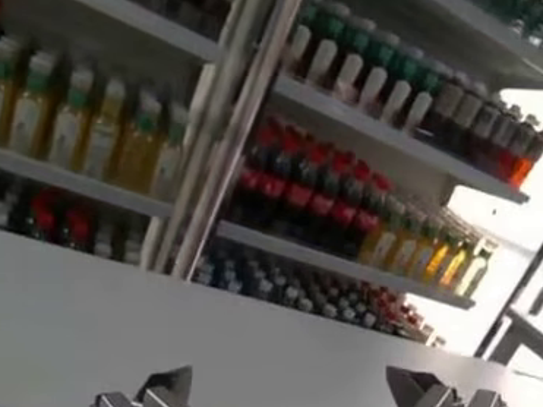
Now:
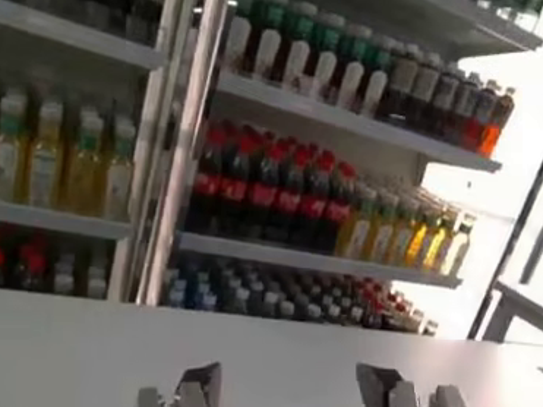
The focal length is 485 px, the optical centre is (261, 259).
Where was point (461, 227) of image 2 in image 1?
[481, 252]
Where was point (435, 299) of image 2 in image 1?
[446, 317]
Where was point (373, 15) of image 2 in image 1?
[426, 38]
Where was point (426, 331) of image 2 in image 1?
[434, 345]
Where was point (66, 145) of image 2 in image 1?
[123, 123]
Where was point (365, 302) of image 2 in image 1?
[378, 310]
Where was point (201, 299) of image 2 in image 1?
[226, 285]
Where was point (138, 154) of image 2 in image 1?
[186, 140]
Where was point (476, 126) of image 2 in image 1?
[510, 157]
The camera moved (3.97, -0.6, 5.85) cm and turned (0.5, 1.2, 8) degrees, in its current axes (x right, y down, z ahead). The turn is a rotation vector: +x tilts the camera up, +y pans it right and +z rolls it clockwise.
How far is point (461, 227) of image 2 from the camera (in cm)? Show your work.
In image 1: (481, 252)
Lens distortion: small
Without the rotation = (481, 252) rotated by (-0.5, -1.2, -8) degrees = (466, 227)
Parallax in x = 466 - 461 = 5 px, too small to triangulate
Depth by eye ≈ 139.2 cm
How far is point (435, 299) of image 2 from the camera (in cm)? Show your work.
In image 1: (446, 317)
Lens distortion: small
Without the rotation = (446, 317) rotated by (-0.5, -1.2, -8) degrees = (441, 295)
Parallax in x = 441 - 435 = 6 px, too small to triangulate
Depth by eye ≈ 185.1 cm
